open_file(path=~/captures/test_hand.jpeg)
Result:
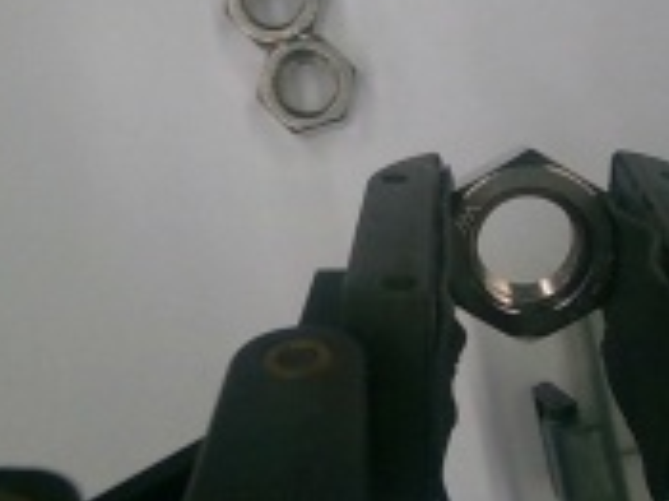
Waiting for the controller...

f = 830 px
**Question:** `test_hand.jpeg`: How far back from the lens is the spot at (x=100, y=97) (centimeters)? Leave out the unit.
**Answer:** 19.9

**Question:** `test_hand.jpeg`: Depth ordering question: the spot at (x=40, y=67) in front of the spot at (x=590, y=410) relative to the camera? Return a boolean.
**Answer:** false

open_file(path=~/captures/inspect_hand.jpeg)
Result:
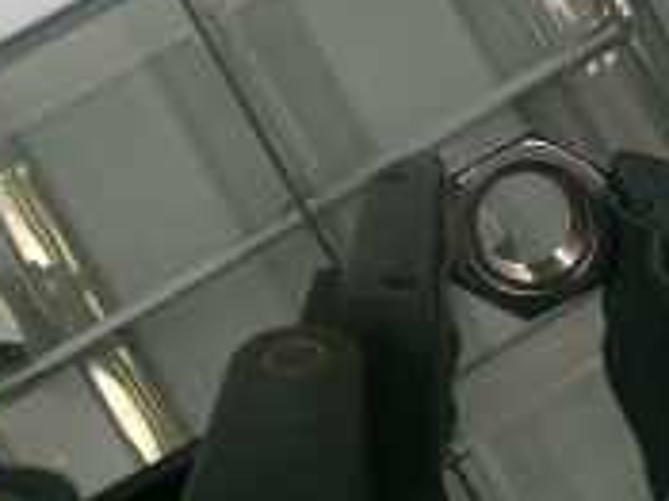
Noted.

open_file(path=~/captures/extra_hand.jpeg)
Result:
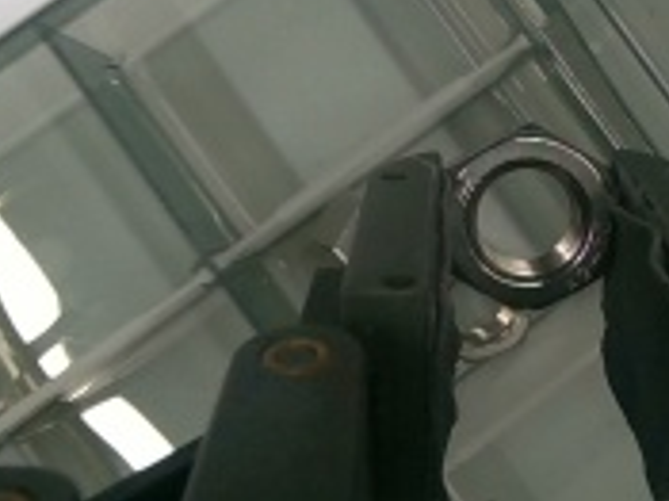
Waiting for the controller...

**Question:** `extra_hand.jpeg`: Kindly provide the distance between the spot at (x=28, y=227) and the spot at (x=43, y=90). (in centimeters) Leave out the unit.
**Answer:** 2.8

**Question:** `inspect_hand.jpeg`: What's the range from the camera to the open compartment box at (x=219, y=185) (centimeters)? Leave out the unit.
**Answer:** 17.9

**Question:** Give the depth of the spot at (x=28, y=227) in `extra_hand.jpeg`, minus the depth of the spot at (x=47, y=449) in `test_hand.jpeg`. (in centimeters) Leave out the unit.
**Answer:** -3.2

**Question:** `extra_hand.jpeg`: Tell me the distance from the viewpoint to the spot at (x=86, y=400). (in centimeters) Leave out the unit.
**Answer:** 17.7

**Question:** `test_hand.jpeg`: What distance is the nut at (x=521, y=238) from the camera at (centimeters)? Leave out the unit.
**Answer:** 19.2

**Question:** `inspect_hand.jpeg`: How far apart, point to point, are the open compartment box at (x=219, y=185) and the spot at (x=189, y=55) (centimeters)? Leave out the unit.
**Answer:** 2.8

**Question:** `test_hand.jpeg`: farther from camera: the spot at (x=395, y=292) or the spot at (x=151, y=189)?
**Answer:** spot at (x=151, y=189)

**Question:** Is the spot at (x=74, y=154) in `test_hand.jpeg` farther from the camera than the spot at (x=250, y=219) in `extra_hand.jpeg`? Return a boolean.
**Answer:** true

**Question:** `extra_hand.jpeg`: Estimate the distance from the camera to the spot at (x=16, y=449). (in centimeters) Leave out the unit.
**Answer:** 17.7

